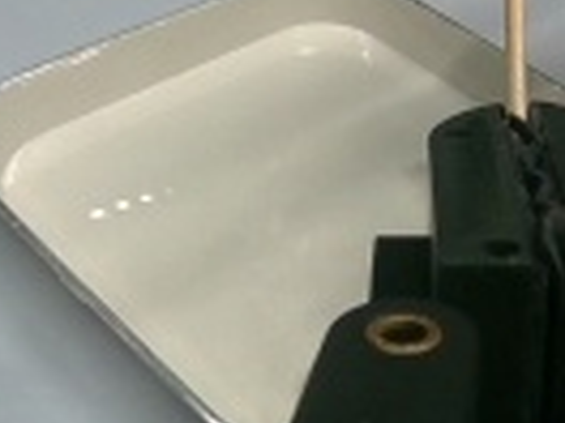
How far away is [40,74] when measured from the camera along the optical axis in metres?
0.27

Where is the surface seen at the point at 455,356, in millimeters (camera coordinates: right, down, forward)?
(13, 11, 71)

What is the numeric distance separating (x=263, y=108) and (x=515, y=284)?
0.22 metres

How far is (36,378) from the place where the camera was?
0.22 meters

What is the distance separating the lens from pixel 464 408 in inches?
2.56

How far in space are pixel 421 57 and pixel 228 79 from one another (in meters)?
0.06

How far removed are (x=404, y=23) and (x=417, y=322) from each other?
24.7 cm

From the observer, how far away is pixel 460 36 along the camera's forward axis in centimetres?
29.4

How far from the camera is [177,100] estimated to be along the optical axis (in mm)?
292

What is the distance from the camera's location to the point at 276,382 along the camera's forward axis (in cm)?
21.9

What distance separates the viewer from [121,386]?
8.66 inches

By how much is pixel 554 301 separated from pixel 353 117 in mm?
212

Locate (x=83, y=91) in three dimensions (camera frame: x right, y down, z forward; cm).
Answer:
(-5.7, -3.6, 28.2)

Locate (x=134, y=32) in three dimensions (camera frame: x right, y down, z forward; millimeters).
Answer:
(-43, -54, 286)

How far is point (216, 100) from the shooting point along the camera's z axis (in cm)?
29.2

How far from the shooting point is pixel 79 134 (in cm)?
27.9

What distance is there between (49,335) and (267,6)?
0.14 metres
